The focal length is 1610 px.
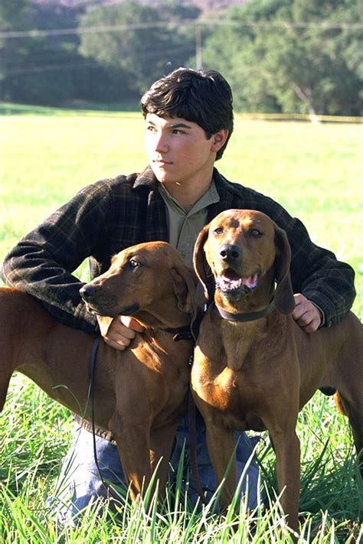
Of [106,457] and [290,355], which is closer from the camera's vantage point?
[290,355]

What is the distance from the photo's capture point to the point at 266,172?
40.4 metres

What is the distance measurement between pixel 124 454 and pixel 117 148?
47.3 m

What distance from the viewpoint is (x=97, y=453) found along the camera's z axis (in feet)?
23.5

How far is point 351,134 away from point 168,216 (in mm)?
65752

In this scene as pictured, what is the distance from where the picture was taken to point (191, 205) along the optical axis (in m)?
7.31

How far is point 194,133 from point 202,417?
1.23 metres

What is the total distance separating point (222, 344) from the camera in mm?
5919

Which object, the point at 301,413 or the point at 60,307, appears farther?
the point at 301,413

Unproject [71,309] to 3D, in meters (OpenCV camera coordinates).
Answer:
(-0.45, 0.15, 6.61)

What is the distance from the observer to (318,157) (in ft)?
165

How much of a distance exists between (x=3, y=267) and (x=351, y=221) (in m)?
15.3

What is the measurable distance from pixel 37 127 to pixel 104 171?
118 ft

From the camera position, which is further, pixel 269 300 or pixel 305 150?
pixel 305 150

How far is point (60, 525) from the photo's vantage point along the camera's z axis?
6015mm

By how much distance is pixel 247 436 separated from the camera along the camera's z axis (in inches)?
290

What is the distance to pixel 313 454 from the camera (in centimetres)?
753

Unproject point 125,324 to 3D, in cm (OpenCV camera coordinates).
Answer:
(-23, 21, 645)

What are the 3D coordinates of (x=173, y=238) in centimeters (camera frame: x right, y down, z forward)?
(-4, -15, 727)

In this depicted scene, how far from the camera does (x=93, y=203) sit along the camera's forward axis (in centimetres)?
706

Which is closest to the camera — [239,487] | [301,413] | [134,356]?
[239,487]

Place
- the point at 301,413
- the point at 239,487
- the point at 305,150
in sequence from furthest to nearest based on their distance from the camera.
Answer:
1. the point at 305,150
2. the point at 301,413
3. the point at 239,487

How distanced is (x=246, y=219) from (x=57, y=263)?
141cm
